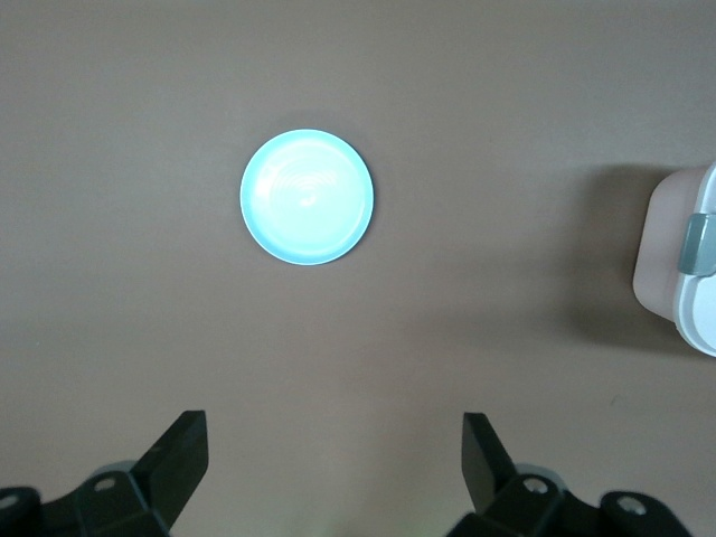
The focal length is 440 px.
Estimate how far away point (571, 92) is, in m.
0.579
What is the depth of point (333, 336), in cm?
64.2
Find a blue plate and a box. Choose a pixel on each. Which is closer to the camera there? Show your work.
Blue plate: at (305, 196), depth ≈ 60.6 cm
Box: at (682, 257), depth ≈ 46.1 cm
Compare the depths: 46.1 < 60.6
Answer: box
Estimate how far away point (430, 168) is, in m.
0.602
